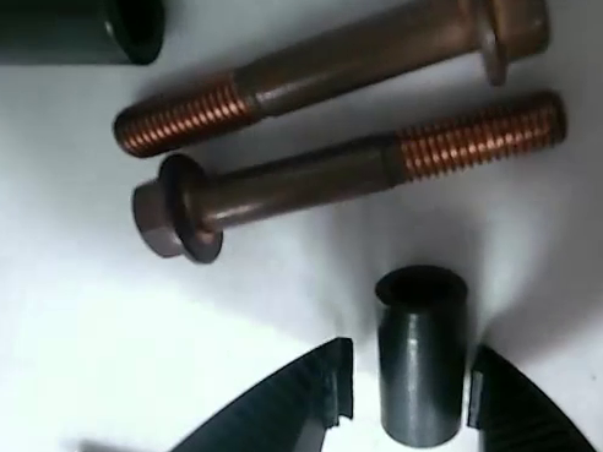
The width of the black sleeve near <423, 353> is 19 mm.
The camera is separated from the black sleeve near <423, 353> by 116 mm.
